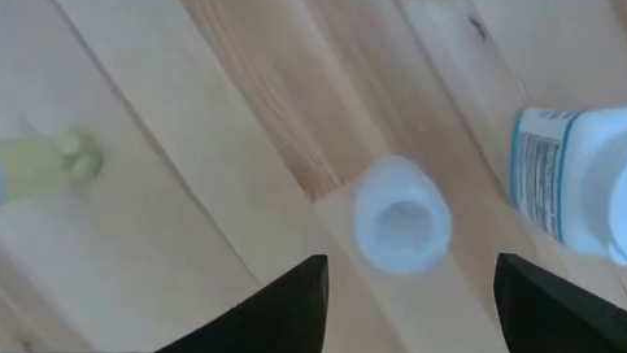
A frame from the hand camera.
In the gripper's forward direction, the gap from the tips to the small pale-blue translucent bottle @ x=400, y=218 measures 1 inch.
